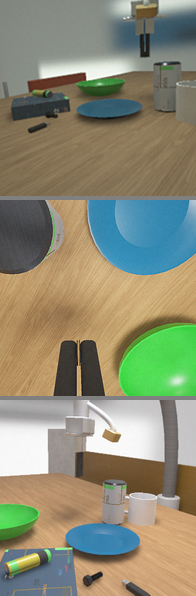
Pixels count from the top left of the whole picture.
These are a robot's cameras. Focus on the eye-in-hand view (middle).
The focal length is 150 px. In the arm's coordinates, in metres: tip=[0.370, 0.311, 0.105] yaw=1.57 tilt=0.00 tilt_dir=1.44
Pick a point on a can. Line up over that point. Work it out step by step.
Can: at (8, 232)
Where the gripper would land: (77, 290)
Offset right in the image ≈ -0.045 m
Offset up in the image ≈ 0.084 m
Image right, in the arm's axes = (cos(yaw), sin(yaw)) = (cos(1.57), sin(1.57)) = (0.001, 1.000)
Image up, in the arm's axes = (-sin(yaw), cos(yaw)) = (-1.000, 0.001)
Move = offset right × image right + offset up × image up = -0.045 × (0.001, 1.000) + 0.084 × (-1.000, 0.001) = (-0.084, -0.045) m
Target = tip + move = (0.370, 0.311) + (-0.084, -0.045) = (0.286, 0.266) m
Length of the move = √((-0.084)² + (-0.045)²) = 0.095 m
Lined up before the move (within 0.02 m)? 0.095 ≥ 0.02, so no
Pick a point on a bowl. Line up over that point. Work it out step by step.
Bowl: at (169, 364)
Where the gripper would land: (77, 290)
Offset right in the image ≈ 0.187 m
Offset up in the image ≈ -0.165 m
Image right, in the arm's axes = (cos(yaw), sin(yaw)) = (cos(1.57), sin(1.57)) = (0.001, 1.000)
Image up, in the arm's axes = (-sin(yaw), cos(yaw)) = (-1.000, 0.001)
Move = offset right × image right + offset up × image up = 0.187 × (0.001, 1.000) + (-0.165) × (-1.000, 0.001) = (0.165, 0.187) m
Target = tip + move = (0.370, 0.311) + (0.165, 0.187) = (0.535, 0.498) m
Length of the move = √(0.165² + 0.187²) = 0.249 m
Lined up before the move (within 0.02 m)? 0.249 ≥ 0.02, so no
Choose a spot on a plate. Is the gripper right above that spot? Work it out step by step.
Plate: at (150, 232)
Where the gripper would land: (77, 290)
Offset right in the image ≈ 0.104 m
Offset up in the image ≈ 0.084 m
Image right, in the arm's axes = (cos(yaw), sin(yaw)) = (cos(1.57), sin(1.57)) = (0.001, 1.000)
Image up, in the arm's axes = (-sin(yaw), cos(yaw)) = (-1.000, 0.001)
Move = offset right × image right + offset up × image up = 0.104 × (0.001, 1.000) + 0.084 × (-1.000, 0.001) = (-0.084, 0.104) m
Target = tip + move = (0.370, 0.311) + (-0.084, 0.104) = (0.286, 0.415) m
Length of the move = √((-0.084)² + 0.104²) = 0.134 m
Lined up (within 0.02 m)? 0.134 ≥ 0.02, so no
